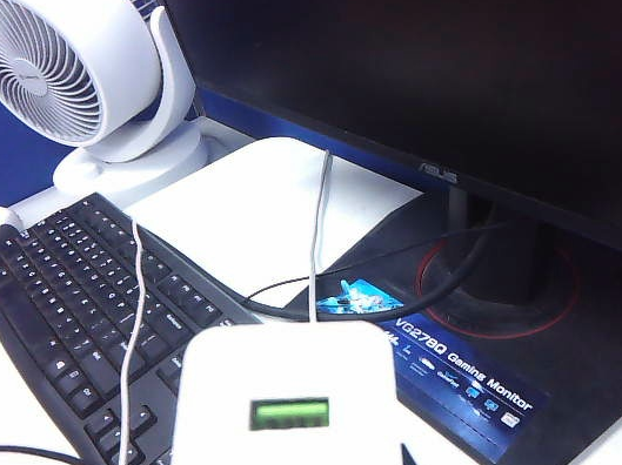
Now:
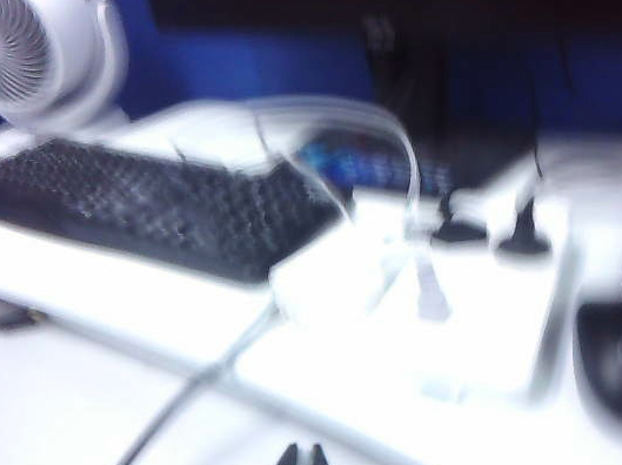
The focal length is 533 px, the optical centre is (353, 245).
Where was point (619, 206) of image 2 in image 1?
out of view
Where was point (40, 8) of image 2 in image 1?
[74, 45]
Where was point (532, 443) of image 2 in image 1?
out of view
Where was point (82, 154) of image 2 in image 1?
[106, 234]
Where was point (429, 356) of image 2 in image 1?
out of view
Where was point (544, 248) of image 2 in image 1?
out of view
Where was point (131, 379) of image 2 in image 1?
out of view
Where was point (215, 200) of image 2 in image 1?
hidden
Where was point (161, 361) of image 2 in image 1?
out of view
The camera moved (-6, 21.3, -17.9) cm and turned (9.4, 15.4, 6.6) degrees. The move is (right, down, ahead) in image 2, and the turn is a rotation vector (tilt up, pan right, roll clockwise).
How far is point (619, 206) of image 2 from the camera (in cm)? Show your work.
Same point in image 1: out of view, so can't triangulate
Estimated depth ≈ 46.7 cm
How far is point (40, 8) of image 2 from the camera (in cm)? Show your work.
Same point in image 1: (74, 45)
Lens distortion: small
Without the rotation = (74, 45) rotated by (-9.4, -15.4, -6.6) degrees = (-145, 156)
Shift in x = -145 − 40 = -185 px
Pixels from centre = -145 − 353 = -498 px
Depth = (focal length × move right − pixels from centre × move ahead) / shift = (533 × (-6) − (-498) × (-17.9)) / (-185) = (-3198 − 8914.2) / (-185) = -12112.2 / (-185) = 65.5 cm
